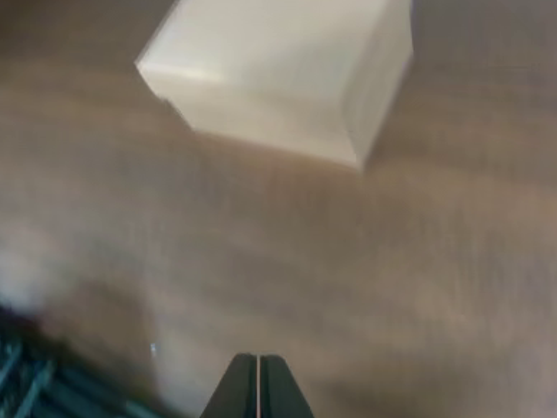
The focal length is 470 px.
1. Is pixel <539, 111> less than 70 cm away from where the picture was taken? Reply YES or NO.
YES.
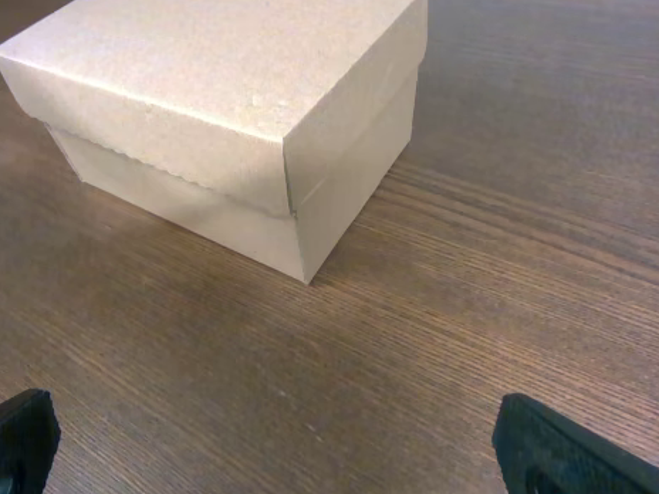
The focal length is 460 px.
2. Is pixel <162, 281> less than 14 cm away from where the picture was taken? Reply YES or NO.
NO.
